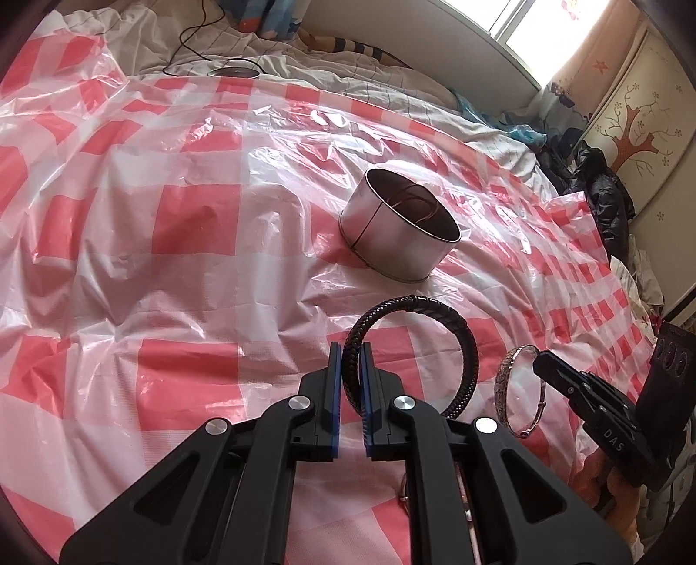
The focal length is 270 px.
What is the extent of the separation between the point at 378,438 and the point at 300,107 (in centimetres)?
38.6

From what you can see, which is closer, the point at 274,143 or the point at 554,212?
the point at 274,143

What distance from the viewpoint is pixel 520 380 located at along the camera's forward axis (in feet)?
0.66

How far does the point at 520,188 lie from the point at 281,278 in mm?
711

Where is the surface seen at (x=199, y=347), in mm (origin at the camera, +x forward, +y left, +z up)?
(124, 78, -34)

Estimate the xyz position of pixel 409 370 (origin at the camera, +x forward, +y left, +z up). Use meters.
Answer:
(0.160, -0.040, -0.055)

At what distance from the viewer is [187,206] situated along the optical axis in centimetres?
14.6

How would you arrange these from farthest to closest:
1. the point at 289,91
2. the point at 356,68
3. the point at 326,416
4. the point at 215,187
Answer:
the point at 356,68 → the point at 289,91 → the point at 215,187 → the point at 326,416

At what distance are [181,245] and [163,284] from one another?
27 millimetres

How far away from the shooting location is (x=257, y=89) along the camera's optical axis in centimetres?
32.6

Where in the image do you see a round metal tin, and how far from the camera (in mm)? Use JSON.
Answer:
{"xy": [400, 230], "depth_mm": 186}

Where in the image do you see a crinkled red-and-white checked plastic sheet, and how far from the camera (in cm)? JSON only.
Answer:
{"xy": [196, 217], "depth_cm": 14.7}

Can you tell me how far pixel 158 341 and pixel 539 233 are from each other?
628 millimetres

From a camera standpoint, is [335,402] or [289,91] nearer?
[335,402]

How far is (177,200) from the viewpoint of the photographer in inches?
5.69

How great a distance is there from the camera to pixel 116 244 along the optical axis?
11.8 cm

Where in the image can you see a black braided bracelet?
(440,309)

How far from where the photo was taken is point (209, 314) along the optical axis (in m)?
0.14

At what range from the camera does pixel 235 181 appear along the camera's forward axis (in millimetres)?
172

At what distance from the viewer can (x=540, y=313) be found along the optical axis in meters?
0.28
